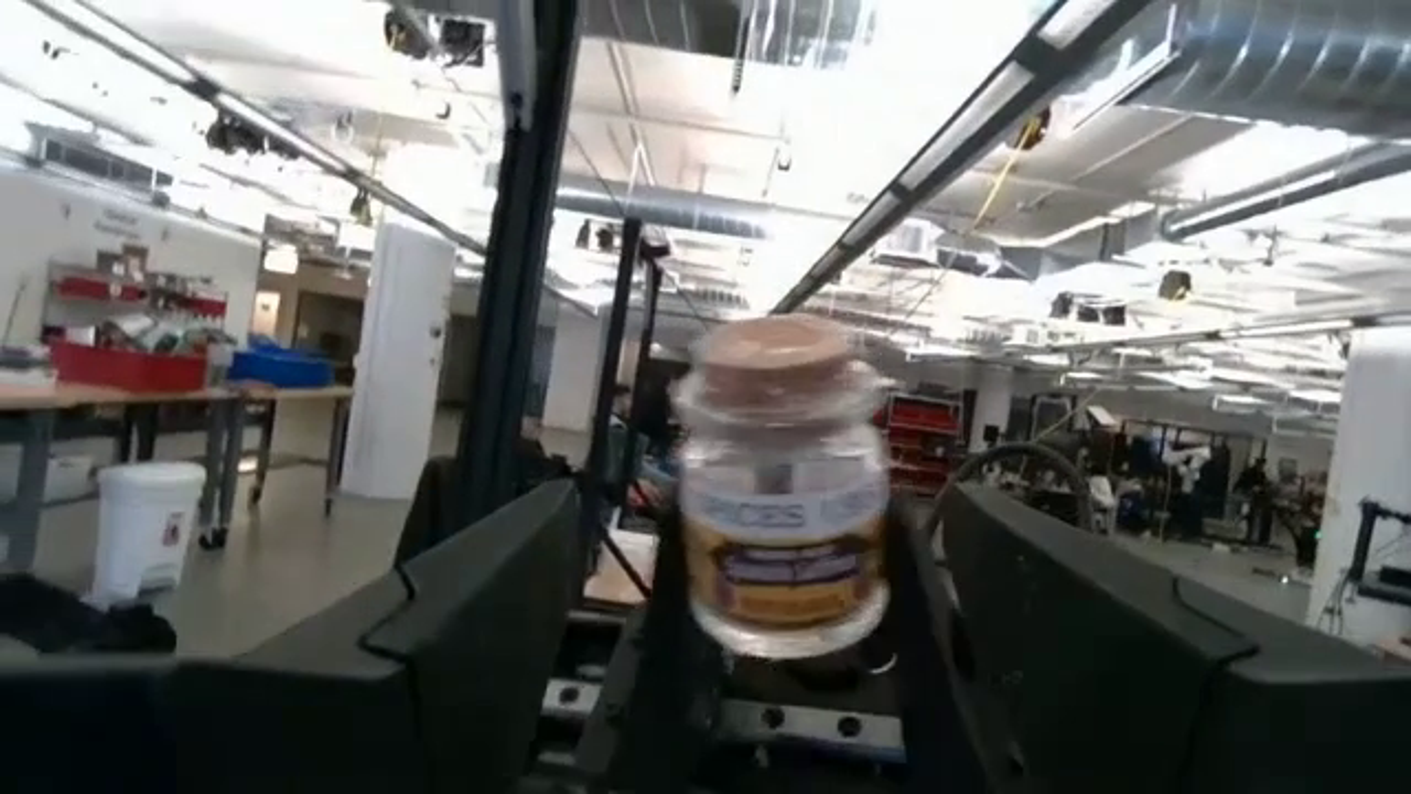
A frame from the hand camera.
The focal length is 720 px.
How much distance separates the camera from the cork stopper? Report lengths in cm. 12.8 centimetres
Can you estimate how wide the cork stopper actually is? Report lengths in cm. 2.8 centimetres
